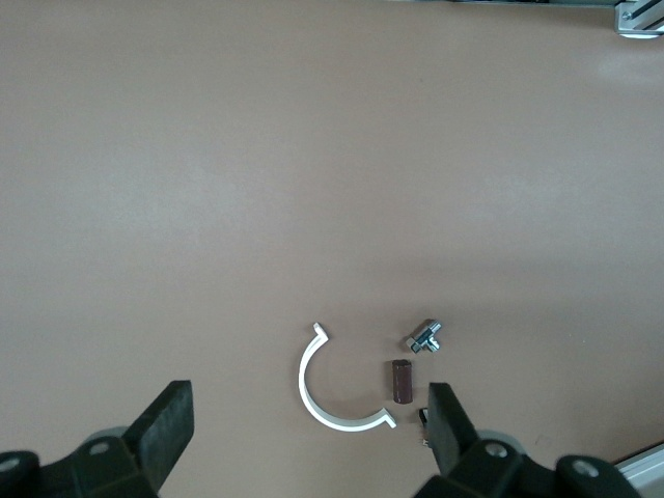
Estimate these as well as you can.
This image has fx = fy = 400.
what is distance of the spot at pixel 35,67 to the camera
0.575 meters.
distance the spot at pixel 23,50 and the spot at pixel 75,27
0.080 meters.
In this picture, how far from the camera is the spot at pixel 75,27?
0.574 meters.
Could you work out the distance between the spot at pixel 102,475 and the spot at pixel 475,71?
0.667 meters.
Given the spot at pixel 102,475 and the spot at pixel 288,269, return the one closer to the camera.
The spot at pixel 102,475.
What is the depth value of the spot at pixel 23,50?
0.573 meters.
